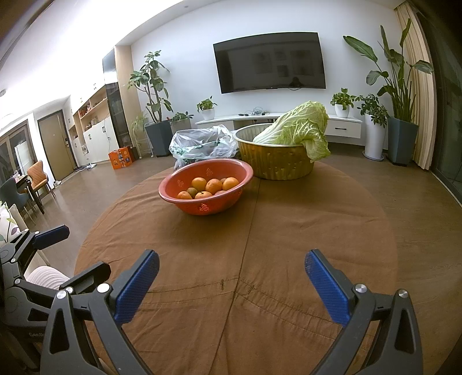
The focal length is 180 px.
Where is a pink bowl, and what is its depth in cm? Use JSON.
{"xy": [214, 168], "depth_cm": 43.3}
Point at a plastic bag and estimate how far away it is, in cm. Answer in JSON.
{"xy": [214, 142], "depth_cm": 44.0}
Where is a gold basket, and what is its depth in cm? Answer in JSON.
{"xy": [271, 161], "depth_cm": 39.1}
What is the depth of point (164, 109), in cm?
239.6
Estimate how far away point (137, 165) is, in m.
2.672
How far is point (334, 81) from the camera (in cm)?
153.6
